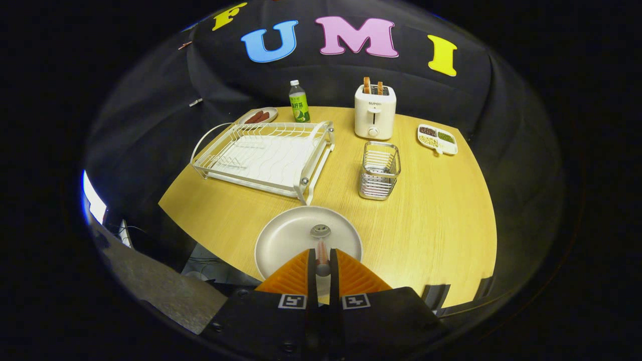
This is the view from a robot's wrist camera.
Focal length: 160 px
If I'm looking through this camera, how far away is pixel x=200, y=219?

Roughly 342mm

For this image, determine the depth of the plate seen at x=281, y=240.

Roughly 278mm

Figure out the depth difference between pixel x=396, y=187 and the closer pixel x=403, y=217

Roughly 53mm

What depth does the camera see the wooden bench seen at x=441, y=215 at?

Roughly 286mm

Can you tell me whether pixel x=277, y=76 or pixel x=360, y=146 is closer to the camera?

Pixel x=360, y=146

Are the camera and pixel x=235, y=226 separated by more than 190mm? (yes/no)

Yes

How far is pixel x=446, y=235 from where the picture was taken?

Roughly 254mm

